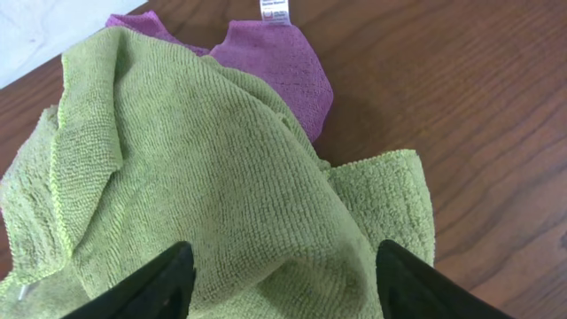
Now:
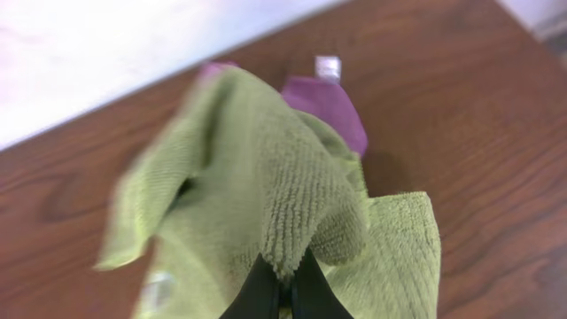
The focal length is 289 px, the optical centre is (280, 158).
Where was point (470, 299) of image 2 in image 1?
[482, 280]
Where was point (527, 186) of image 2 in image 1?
[546, 127]
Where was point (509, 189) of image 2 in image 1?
[523, 134]
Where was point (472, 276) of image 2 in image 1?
[482, 250]
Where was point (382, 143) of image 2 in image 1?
[355, 94]
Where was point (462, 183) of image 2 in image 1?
[461, 134]
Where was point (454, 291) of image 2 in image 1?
[461, 273]
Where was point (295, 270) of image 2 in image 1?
on the gripper
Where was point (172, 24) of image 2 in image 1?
out of view
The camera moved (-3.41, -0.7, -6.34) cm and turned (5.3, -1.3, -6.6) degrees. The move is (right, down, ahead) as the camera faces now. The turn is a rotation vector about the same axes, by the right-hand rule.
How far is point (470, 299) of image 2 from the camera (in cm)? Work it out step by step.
Match in image 1: (482, 280)
Lens distortion: small
With the camera's turn undone = (482, 280) rotated by (-5.3, 1.3, 6.6) degrees = (484, 340)
Disparity in y = 340 - 299 = 41 px
Pixels from centre = 340 - 158 = 182 px
Depth = (focal length * move down - pixels from centre * move ahead) / disparity = (289 * (-0.7) - 182 * (-6.34)) / 41 = (-202.3 - (-1153.88)) / 41 = 951.58 / 41 = 23.2 cm
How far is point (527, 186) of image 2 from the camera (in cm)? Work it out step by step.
Match in image 1: (546, 127)
Lens distortion: small
With the camera's turn undone = (546, 127) rotated by (-5.3, 1.3, 6.6) degrees = (558, 185)
Disparity in x = 558 - 527 = 31 px
Pixels from centre = 558 - 280 = 278 px
Depth = (focal length * move right - pixels from centre * move ahead) / disparity = (289 * (-3.41) - 278 * (-6.34)) / 31 = (-985.49 - (-1762.52)) / 31 = 777.03 / 31 = 25.1 cm
